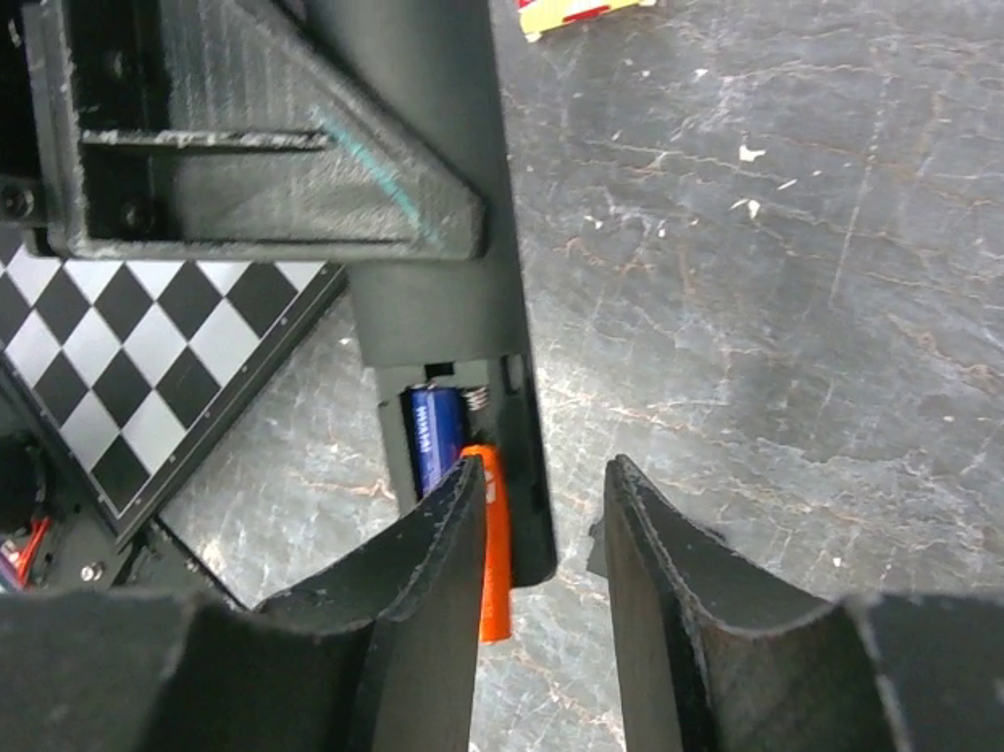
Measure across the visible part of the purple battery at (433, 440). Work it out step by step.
True size ≈ 1.1 cm
Endpoints: (412, 441), (464, 439)
Size in the image = √((464 - 412)² + (441 - 439)²) = 52 px
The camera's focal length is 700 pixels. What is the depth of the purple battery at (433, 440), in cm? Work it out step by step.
Depth = focal length · true size / size in the image = 700 · 1.1 / 52 = 14.8 cm
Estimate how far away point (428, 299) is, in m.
0.147
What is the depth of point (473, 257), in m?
0.143
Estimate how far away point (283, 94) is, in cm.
14.2
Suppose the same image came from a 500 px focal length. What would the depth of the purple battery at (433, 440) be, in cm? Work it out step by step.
Depth = focal length · true size / size in the image = 500 · 1.1 / 52 = 10.6 cm
